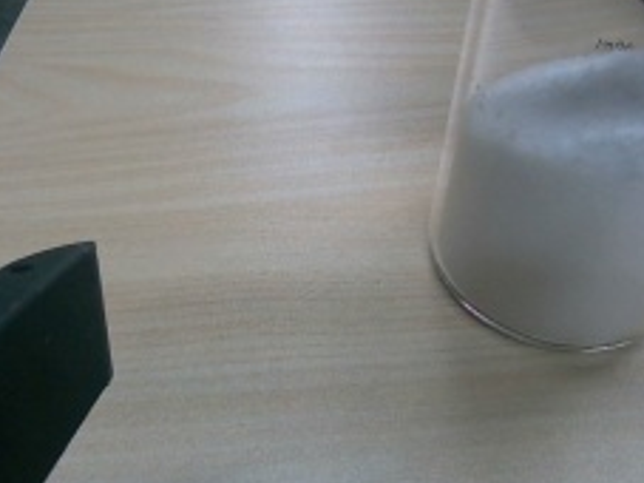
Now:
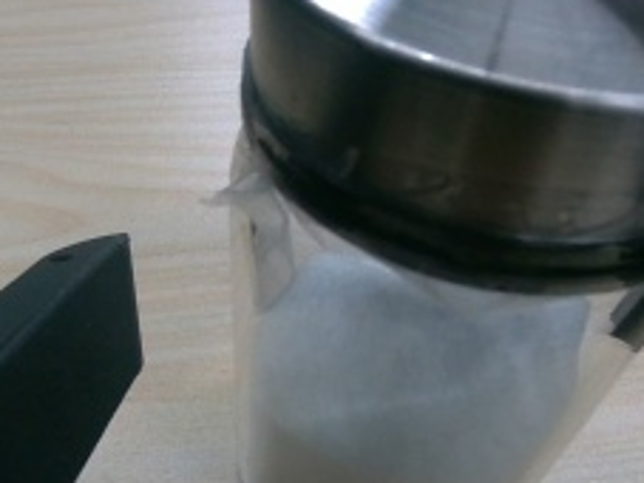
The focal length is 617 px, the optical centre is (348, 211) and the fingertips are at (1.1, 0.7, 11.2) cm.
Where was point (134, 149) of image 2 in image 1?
[280, 37]
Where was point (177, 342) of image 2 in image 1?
[340, 179]
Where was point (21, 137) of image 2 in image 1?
[179, 33]
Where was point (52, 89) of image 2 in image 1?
out of view
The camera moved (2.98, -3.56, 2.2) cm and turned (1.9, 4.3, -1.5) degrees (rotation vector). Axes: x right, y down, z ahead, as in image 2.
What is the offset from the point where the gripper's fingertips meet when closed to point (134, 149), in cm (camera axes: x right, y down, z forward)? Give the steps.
Match in image 1: (280, 37)
Lens distortion: small
With the camera's turn undone = (280, 37) rotated by (-1.9, -4.3, 1.5) degrees = (238, 55)
Parallax in x = 238 - 134 = 104 px
Pixels from centre = 238 - 348 = -110 px
Depth = (focal length · move right - pixels from centre · move ahead) / parallax = (617 · 2.98 - (-110) · 2.2) / 104 = (1838.66 - (-242)) / 104 = 2080.66 / 104 = 20.0 cm
Right of the camera = (x - centre x) · depth / focal length = (134 - 348) · 20.0 / 617 = -6.9 cm
Down from the camera = (y - centre y) · depth / focal length = (149 - 211) · 20.0 / 617 = -2.0 cm
Offset = (right, down, depth) - fingertips = (-6.9, -2.0, 20.0) - (1.1, 0.7, 11.2) = (-8.0, -2.7, 8.8) cm
Would the fingertips close on that exact spot? no
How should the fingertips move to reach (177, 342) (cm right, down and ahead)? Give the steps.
Match in image 1: (340, 179)
Lens distortion: small
With the camera's turn undone = (340, 179) rotated by (-1.9, -4.3, 1.5) degrees = (294, 199)
Parallax in y = 199 - 342 = -143 px
Pixels from centre = 199 - 211 = -12 px
Depth = (focal length · move down - pixels from centre · move ahead) / parallax = (617 · (-3.56) - (-12) · 2.2) / (-143) = (-2196.52 - (-26.4)) / (-143) = -2170.12 / (-143) = 15.2 cm
Right of the camera = (x - centre x) · depth / focal length = (177 - 348) · 15.2 / 617 = -4.2 cm
Down from the camera = (y - centre y) · depth / focal length = (342 - 211) · 15.2 / 617 = 3.2 cm
Offset = (right, down, depth) - fingertips = (-4.2, 3.2, 15.2) - (1.1, 0.7, 11.2) = (-5.3, 2.5, 4.0) cm
Would the fingertips close on that exact spot? no
